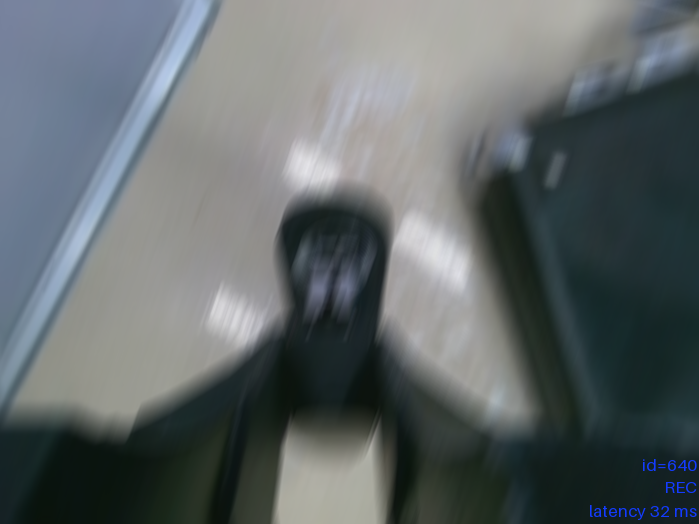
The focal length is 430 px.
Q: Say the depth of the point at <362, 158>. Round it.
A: 10 inches
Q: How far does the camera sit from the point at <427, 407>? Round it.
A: 3 inches
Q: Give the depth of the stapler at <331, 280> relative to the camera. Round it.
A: 6 inches
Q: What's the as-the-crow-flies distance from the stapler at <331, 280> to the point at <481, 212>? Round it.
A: 5 inches
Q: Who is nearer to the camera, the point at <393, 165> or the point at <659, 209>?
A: the point at <659, 209>
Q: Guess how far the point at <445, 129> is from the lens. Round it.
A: 10 inches
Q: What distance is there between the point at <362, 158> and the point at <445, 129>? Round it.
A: 2 inches
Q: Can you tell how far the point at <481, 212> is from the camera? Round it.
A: 9 inches
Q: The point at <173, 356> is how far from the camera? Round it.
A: 11 inches
